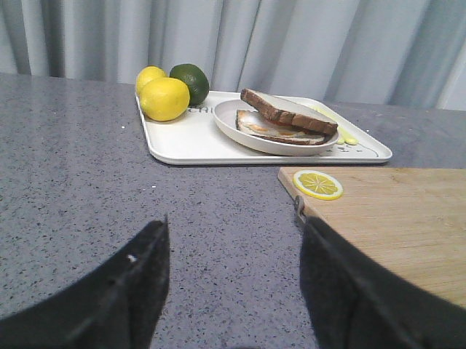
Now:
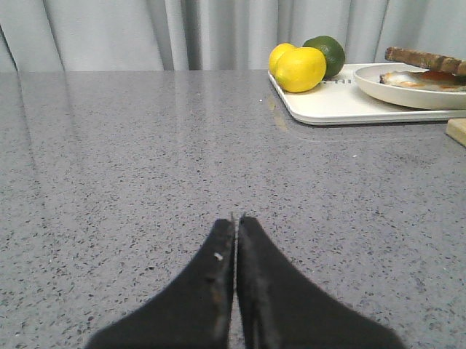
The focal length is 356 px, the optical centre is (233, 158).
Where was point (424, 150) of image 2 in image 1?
[257, 197]
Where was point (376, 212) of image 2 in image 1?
[204, 269]
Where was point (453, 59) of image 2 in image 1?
[289, 113]
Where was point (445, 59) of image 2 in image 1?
[283, 113]
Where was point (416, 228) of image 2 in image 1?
[232, 285]
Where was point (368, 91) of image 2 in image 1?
[223, 130]
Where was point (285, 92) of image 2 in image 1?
[148, 120]
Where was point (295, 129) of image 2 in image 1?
[151, 167]
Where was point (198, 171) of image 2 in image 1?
[39, 223]
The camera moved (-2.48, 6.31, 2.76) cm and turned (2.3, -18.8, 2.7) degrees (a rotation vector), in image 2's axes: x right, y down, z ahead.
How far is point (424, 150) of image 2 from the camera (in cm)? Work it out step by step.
Same point in image 1: (257, 197)
Lens distortion: small
Corrected for the turn = (257, 197) rotated by (-2.3, 18.8, -2.7) degrees = (384, 211)
Parallax in y = 211 - 150 = 61 px
Pixels from centre = 211 - 158 = 53 px
Depth = (focal length * move down - pixels from centre * move ahead) / parallax = (356 * 6.31 - 53 * 2.76) / 61 = (2246.36 - 146.28) / 61 = 2100.08 / 61 = 34.4 cm
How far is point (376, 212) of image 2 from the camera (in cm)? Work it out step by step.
Same point in image 1: (204, 269)
Lens distortion: small
Corrected for the turn = (204, 269) rotated by (-2.3, 18.8, -2.7) degrees = (329, 287)
Parallax in y = 287 - 212 = 75 px
Pixels from centre = 287 - 158 = 129 px
Depth = (focal length * move down - pixels from centre * move ahead) / parallax = (356 * 6.31 - 129 * 2.76) / 75 = (2246.36 - 356.04) / 75 = 1890.32 / 75 = 25.2 cm
